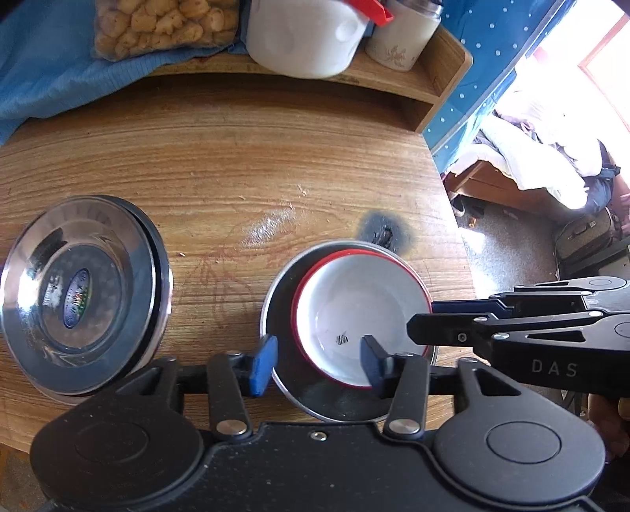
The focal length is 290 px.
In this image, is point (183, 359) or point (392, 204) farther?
point (392, 204)

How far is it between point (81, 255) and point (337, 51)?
0.289m

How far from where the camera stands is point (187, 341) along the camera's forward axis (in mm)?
206

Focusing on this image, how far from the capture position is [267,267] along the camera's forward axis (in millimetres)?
243

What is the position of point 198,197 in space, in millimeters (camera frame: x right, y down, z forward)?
(-110, -68, 249)

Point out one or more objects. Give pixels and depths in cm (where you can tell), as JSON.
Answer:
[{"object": "snack bag", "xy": [165, 23]}, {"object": "raised wooden shelf", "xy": [393, 79], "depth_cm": 28.6}, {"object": "steel bowl", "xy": [282, 354]}, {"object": "cup", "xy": [405, 31], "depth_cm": 23.9}, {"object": "white jug", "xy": [307, 35], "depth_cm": 19.1}]

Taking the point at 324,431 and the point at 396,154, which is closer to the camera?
the point at 324,431

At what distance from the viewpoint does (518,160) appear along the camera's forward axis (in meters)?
0.926

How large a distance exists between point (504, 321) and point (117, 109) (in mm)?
428

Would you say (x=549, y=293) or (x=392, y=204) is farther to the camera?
(x=392, y=204)

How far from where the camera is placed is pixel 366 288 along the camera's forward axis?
0.196 meters

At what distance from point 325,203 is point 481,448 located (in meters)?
0.256

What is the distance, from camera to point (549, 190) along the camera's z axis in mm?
1052

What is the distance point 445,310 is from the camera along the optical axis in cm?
17.4

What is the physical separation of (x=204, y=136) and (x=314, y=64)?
0.448ft

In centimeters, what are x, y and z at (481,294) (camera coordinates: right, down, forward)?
(77.4, 11.2, 123.7)

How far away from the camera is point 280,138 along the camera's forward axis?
296 mm

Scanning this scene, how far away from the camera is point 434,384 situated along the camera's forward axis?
0.092 metres
